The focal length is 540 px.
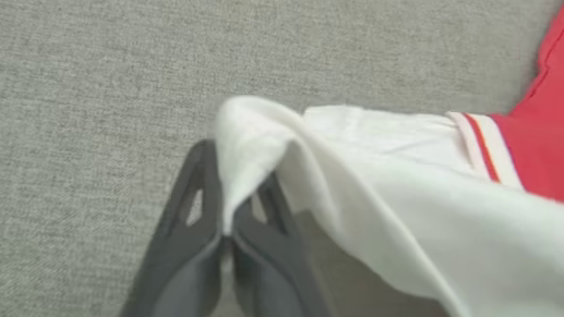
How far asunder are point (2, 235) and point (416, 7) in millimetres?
205

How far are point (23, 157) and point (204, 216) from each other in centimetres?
10.0

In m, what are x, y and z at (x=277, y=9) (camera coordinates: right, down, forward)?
(-0.002, -0.065, 0.228)

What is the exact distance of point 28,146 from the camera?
0.16 metres

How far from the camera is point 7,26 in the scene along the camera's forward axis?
7.16 inches

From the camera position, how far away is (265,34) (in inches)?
8.52

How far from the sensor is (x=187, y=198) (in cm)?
8.8

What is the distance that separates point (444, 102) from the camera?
0.22 metres

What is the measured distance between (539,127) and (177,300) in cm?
19.2

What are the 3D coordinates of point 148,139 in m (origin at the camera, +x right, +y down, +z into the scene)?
(-0.044, -0.006, 0.171)

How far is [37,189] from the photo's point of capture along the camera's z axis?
0.15m

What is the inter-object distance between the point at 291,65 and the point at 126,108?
0.07 m

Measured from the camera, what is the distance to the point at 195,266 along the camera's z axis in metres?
0.07

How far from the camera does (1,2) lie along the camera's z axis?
188 millimetres

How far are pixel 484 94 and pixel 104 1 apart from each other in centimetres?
16.1

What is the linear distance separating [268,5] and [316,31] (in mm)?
24

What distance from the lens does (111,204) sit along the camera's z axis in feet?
0.51

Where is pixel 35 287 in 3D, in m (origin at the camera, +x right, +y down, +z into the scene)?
(-0.066, 0.035, 0.137)
